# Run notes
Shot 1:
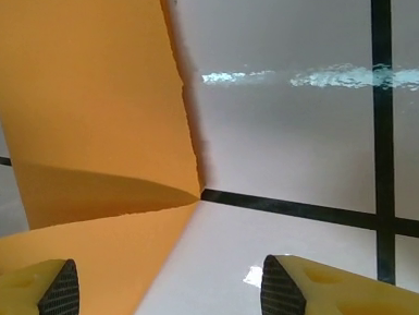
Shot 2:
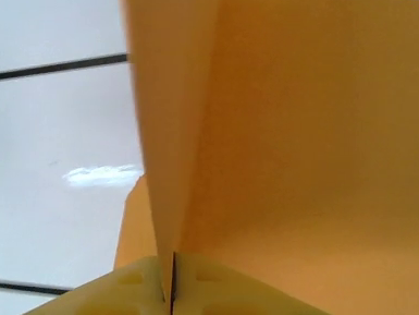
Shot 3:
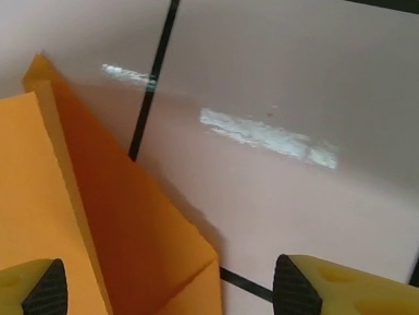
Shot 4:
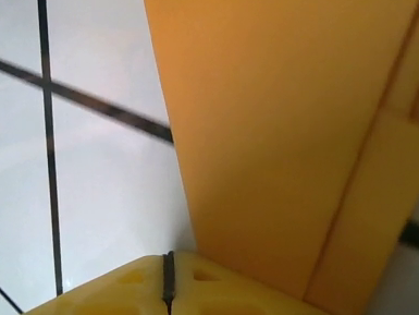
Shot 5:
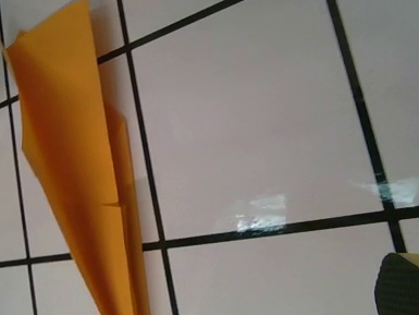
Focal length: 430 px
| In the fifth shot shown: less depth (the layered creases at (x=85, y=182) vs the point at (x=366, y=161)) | the point at (x=366, y=161) |
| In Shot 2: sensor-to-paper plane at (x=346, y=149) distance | 14.5 cm |
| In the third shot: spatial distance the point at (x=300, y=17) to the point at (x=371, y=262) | 7.9 cm |
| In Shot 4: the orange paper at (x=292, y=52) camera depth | 6.3 cm |
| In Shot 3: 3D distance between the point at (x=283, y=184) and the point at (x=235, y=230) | 2.3 cm |
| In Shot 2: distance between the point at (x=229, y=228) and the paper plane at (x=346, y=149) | 4.8 cm |
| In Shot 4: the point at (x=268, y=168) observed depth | 7.2 cm |
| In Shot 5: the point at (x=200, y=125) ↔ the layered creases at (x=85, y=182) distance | 7.3 cm |
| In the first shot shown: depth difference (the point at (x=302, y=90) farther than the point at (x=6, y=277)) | 2.8 cm |
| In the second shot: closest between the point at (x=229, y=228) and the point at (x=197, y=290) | the point at (x=197, y=290) |
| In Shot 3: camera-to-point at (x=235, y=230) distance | 15.3 cm |
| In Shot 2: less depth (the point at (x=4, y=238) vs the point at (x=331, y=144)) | the point at (x=331, y=144) |
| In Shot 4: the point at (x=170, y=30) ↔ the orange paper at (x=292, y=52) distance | 2.3 cm |
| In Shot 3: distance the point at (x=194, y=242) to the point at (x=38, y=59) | 9.9 cm |
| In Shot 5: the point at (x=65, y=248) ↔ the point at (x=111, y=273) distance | 3.9 cm |
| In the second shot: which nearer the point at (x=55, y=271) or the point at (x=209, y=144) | the point at (x=209, y=144) |
